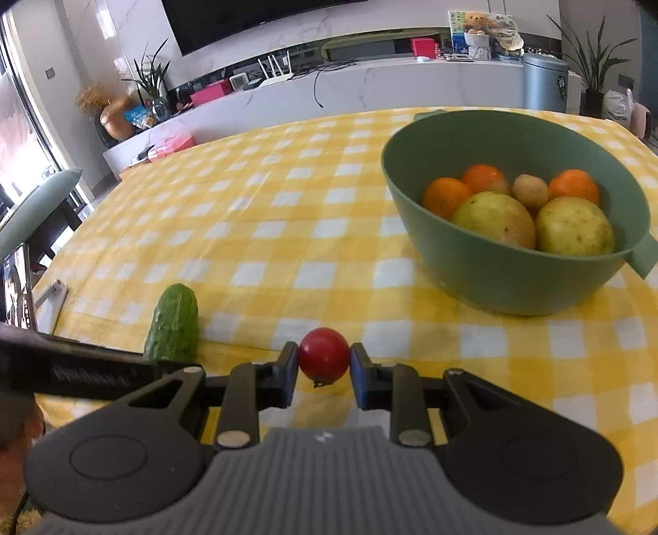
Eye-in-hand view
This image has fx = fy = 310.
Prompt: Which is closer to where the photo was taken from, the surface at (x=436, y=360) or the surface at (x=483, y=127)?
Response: the surface at (x=436, y=360)

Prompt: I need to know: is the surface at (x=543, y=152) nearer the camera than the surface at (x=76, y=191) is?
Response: yes

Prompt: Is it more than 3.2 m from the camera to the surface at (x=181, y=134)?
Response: no

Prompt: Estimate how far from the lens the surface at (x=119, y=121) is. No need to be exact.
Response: about 1.7 m

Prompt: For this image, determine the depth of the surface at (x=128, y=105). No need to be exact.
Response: about 1.7 m

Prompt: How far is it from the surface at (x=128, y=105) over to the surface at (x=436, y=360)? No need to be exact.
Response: about 2.6 m

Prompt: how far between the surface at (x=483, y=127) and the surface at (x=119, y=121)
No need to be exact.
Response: about 2.5 m

